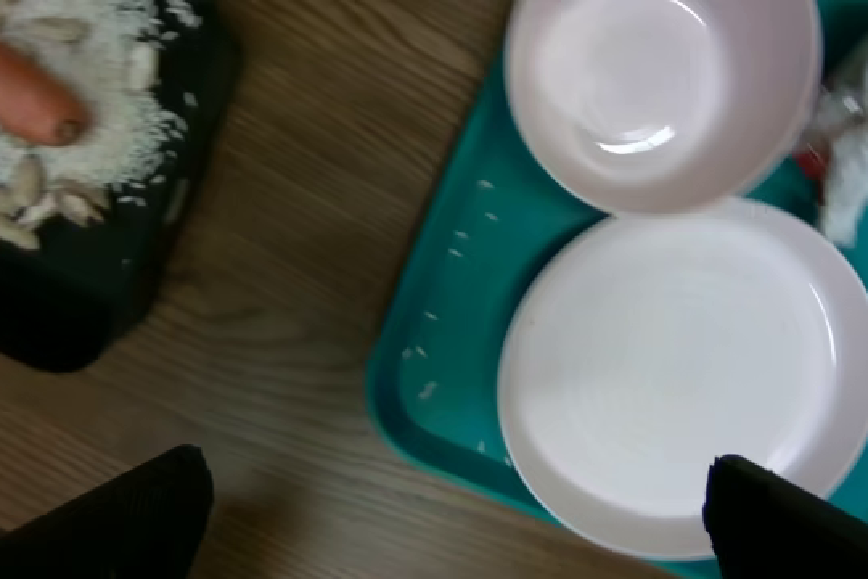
**Ignoring the half of the frame that the carrot seen at column 13, row 90 is in, which half remains to look at, left or right?**
right

**Were the photo reflected across its horizontal midline, where would the plate seen at column 691, row 354 end up, right or left?**
right

